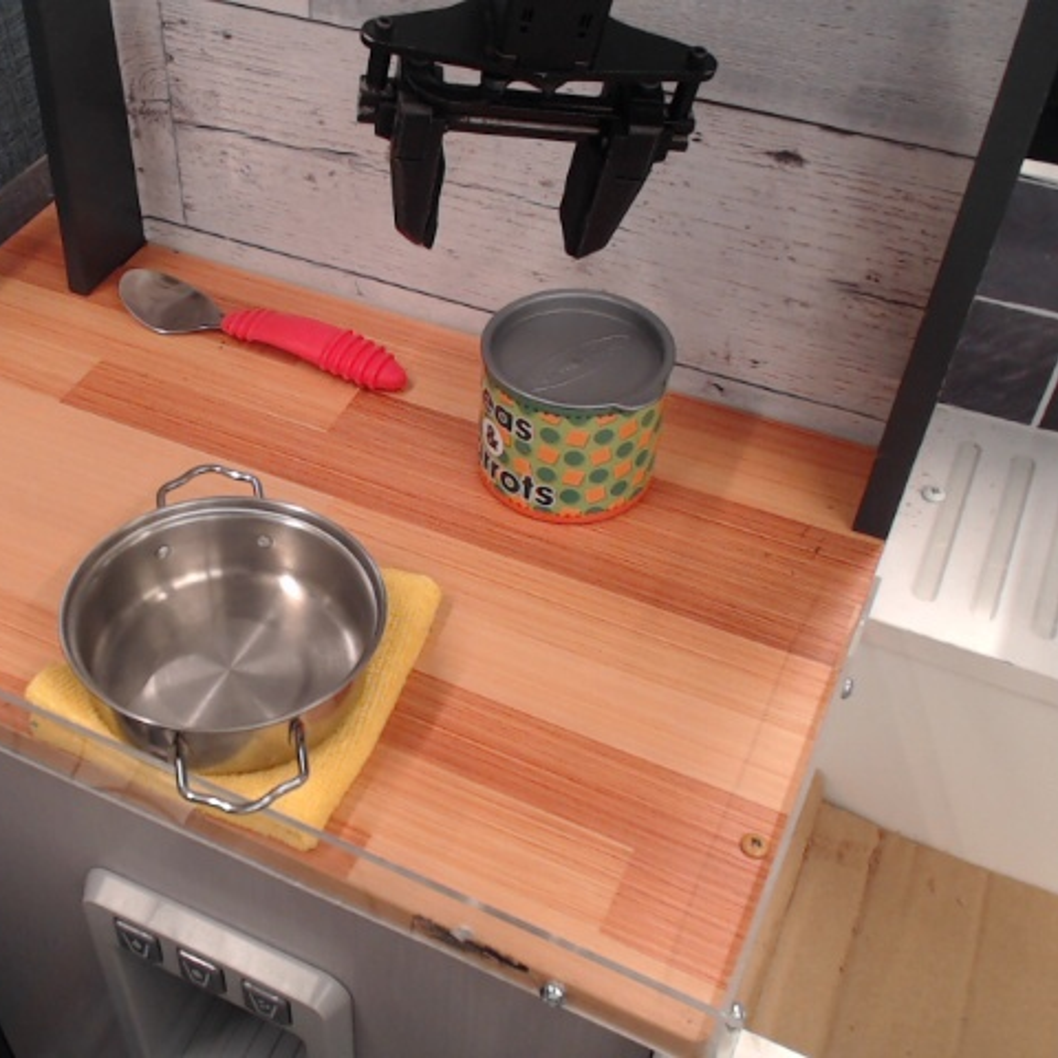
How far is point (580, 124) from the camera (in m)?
0.400
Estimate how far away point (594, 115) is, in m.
0.398
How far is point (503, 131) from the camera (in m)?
0.402
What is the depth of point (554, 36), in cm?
37.0
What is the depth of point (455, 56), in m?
0.378
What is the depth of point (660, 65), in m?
0.386
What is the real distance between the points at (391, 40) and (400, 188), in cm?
4.5
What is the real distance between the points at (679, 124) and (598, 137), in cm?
2.4
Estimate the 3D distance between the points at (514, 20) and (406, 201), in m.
0.066
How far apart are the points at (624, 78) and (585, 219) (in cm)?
5.2
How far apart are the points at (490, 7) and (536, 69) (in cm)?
2.9
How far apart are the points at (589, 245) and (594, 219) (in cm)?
1.1
